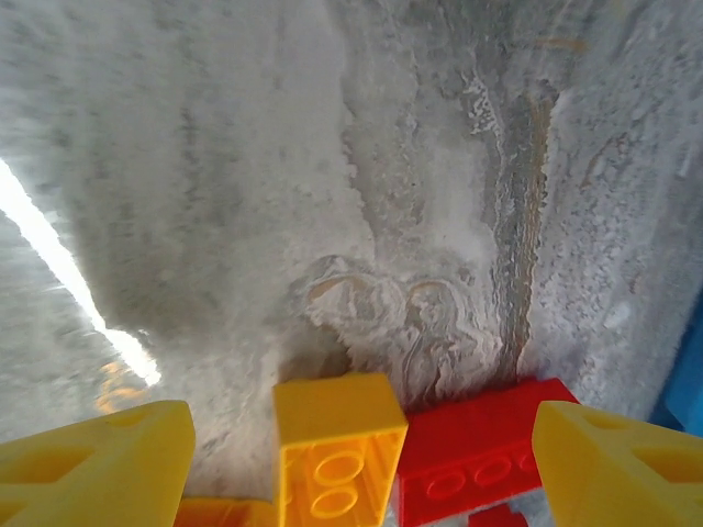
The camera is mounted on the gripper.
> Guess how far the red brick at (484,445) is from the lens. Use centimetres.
12.7 cm
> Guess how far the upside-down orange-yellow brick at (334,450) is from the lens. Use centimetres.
10.8 cm
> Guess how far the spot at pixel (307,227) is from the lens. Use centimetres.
9.7 cm
